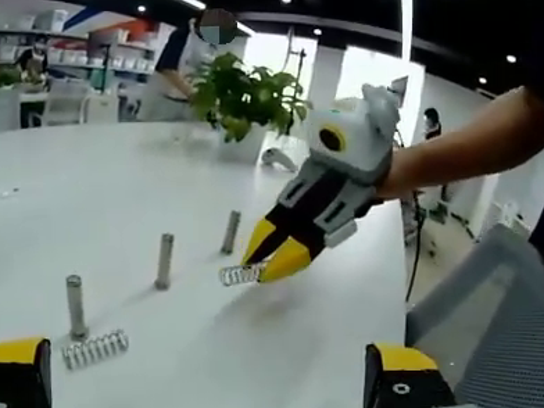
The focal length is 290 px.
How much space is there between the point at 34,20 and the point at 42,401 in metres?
5.11

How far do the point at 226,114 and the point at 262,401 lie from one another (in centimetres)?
76.7

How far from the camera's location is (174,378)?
0.18 metres

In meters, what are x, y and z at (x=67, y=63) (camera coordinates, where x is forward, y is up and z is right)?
(3.376, 2.282, -3.078)

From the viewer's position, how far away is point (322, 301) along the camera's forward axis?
0.32 m

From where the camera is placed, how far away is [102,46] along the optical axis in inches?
116.18

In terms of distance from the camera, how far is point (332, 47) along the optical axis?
186.85 inches

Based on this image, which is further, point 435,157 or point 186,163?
point 186,163

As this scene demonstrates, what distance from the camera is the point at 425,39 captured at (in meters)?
3.66

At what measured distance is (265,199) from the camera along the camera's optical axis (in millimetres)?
607

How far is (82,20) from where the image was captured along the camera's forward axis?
10.913ft

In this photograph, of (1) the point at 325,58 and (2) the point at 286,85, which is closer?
(2) the point at 286,85

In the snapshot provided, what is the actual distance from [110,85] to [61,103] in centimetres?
147.1

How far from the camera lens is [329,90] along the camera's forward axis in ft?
16.43

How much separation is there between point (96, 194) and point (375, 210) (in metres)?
0.65

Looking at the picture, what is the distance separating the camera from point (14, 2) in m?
2.22

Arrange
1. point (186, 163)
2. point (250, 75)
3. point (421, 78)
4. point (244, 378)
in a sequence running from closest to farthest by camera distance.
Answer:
point (244, 378), point (186, 163), point (250, 75), point (421, 78)

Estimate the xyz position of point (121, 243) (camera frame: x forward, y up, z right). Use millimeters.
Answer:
(316, -48, -179)

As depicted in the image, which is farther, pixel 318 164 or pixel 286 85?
pixel 286 85

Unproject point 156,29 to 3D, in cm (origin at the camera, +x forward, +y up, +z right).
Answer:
(444.2, 327.7, -199.2)

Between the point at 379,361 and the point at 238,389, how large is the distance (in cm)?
13.7

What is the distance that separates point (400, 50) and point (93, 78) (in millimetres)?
4975

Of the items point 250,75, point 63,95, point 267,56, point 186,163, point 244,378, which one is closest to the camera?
point 244,378
